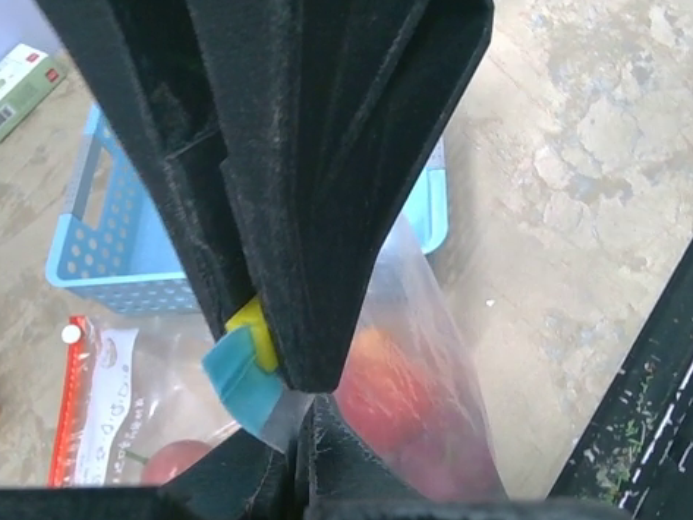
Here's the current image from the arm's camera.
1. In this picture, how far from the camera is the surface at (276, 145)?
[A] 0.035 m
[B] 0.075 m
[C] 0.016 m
B
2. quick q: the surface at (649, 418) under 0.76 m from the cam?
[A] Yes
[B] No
A
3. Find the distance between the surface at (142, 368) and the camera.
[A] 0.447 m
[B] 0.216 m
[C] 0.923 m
A
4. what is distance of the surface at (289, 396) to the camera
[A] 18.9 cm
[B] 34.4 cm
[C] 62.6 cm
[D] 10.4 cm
D
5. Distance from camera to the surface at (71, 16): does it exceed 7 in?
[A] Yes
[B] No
B
